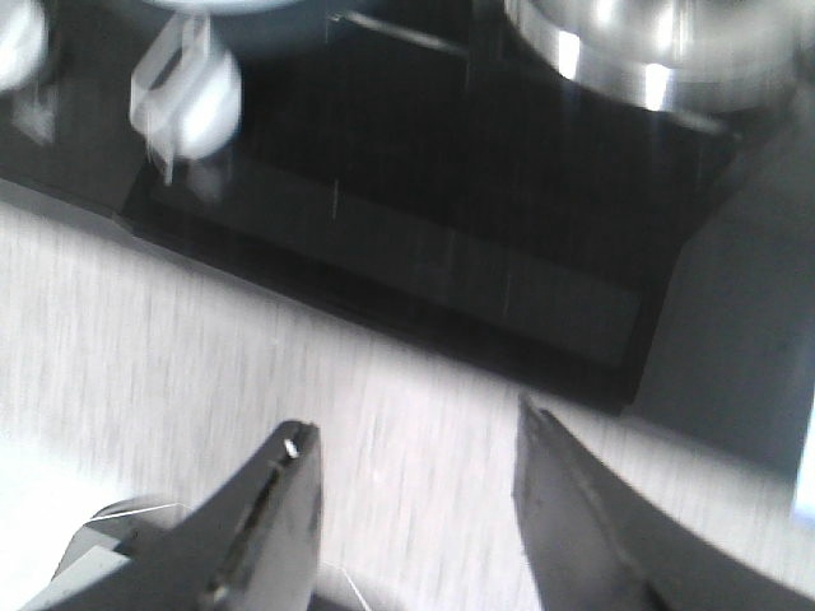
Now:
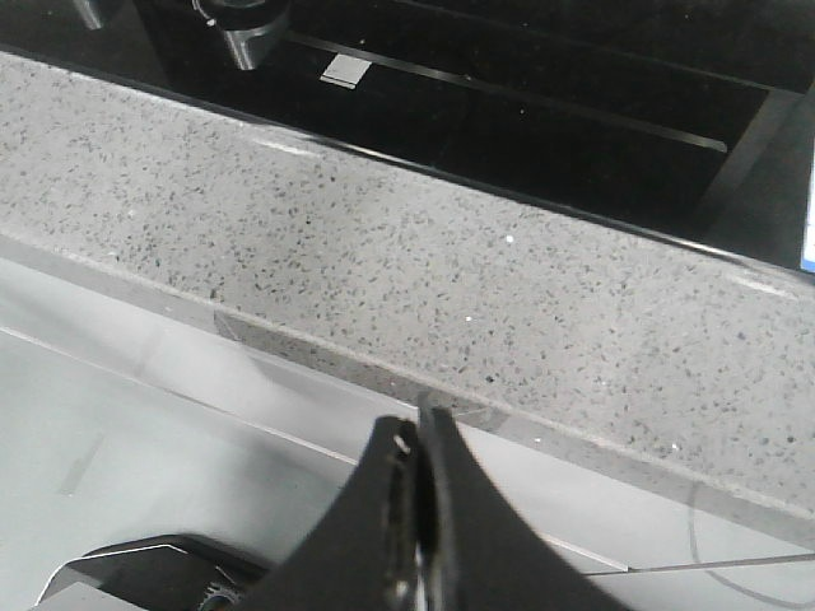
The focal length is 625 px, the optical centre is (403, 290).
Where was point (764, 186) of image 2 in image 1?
[764, 360]
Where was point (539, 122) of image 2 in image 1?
[526, 273]
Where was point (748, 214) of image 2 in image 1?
[743, 394]
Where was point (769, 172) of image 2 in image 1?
[771, 342]
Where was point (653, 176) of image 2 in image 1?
[646, 344]
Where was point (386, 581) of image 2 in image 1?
on the gripper
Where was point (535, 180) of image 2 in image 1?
[519, 345]
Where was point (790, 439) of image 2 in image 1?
out of view
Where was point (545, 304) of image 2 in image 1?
hidden
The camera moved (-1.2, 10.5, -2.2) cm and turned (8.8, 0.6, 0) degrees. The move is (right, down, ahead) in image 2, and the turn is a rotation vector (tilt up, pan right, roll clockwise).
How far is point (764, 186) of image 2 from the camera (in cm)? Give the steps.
Same point in image 1: (764, 360)
Lens distortion: small
Without the rotation = (764, 360) rotated by (-8.8, -0.6, 0) degrees = (766, 459)
Disparity in y = 459 - 186 = 273 px
Pixels from centre = 459 - 290 = 169 px
Depth = (focal length * move down - pixels from centre * move ahead) / disparity = (625 * 10.5 - 169 * (-2.2)) / 273 = (6562.5 - (-371.8)) / 273 = 6934.3 / 273 = 25.4 cm
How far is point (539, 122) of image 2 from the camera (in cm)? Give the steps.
Same point in image 1: (526, 273)
Lens distortion: small
Without the rotation = (526, 273) rotated by (-8.8, -0.6, 0) degrees = (520, 369)
Disparity in y = 369 - 122 = 247 px
Pixels from centre = 369 - 290 = 79 px
Depth = (focal length * move down - pixels from centre * move ahead) / disparity = (625 * 10.5 - 79 * (-2.2)) / 247 = (6562.5 - (-173.8)) / 247 = 6736.3 / 247 = 27.3 cm
